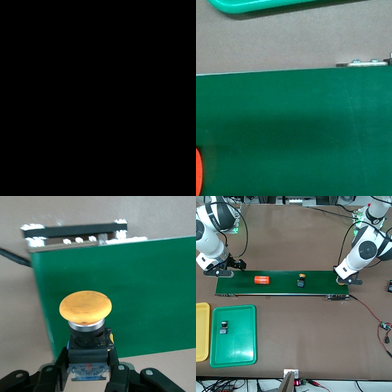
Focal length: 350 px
Q: Can you tell me which is farther away, pixel (228, 195) or pixel (360, 20)? Reply in plain English.
A: Pixel (360, 20) is the farther one.
Q: I'm trying to tell which is farther from the camera, pixel (375, 6) or pixel (208, 166). Reply in plain English.
A: Pixel (375, 6), I'd say.
Q: Let me know the depth of pixel (207, 17). Reply in plain English.
A: 13.7 inches, roughly.
